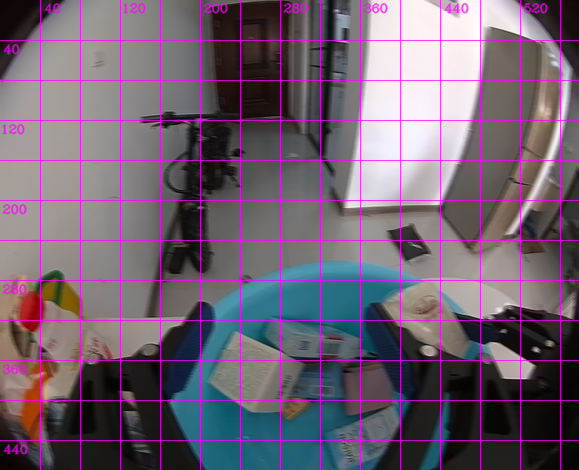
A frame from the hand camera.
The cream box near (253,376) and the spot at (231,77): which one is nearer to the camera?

Between the cream box near (253,376) and the spot at (231,77), the one more in the foreground is the cream box near (253,376).

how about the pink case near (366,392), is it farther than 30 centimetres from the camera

Nope

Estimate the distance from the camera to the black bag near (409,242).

Relative to the camera, the black bag near (409,242) sits at a depth of 133.3 centimetres.

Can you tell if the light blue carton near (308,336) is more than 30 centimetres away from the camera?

Nope

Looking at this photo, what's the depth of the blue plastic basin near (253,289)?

From where the picture was taken, the blue plastic basin near (253,289) is about 20.4 centimetres away.

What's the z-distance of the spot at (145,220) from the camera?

The camera depth at the spot at (145,220) is 108.4 centimetres.

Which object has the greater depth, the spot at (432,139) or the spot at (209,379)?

Looking at the spot at (432,139) and the spot at (209,379), the one further back is the spot at (432,139).

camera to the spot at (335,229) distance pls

From where the picture was taken, the spot at (335,229) is about 149.0 centimetres away.

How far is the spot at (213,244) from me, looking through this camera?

In this image, the depth of the spot at (213,244) is roughly 138.9 centimetres.

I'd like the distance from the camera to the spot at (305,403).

The distance from the camera to the spot at (305,403) comes out to 20.2 centimetres.

